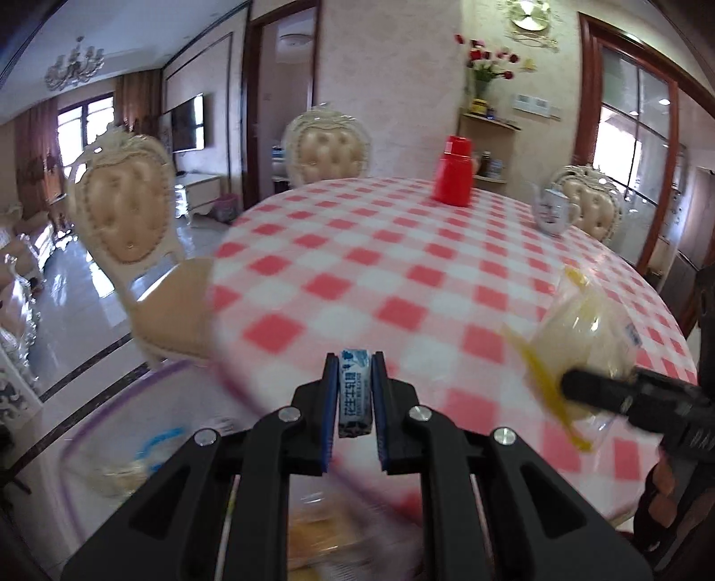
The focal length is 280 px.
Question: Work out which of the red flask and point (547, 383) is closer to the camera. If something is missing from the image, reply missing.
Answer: point (547, 383)

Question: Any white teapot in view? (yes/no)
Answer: yes

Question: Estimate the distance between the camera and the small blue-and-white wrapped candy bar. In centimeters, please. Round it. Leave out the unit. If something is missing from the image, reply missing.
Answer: 10

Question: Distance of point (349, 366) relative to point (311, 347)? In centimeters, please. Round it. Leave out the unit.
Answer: 19

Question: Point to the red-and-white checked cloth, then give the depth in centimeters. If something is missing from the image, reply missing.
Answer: (402, 267), 45 cm

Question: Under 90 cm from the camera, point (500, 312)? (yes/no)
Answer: yes

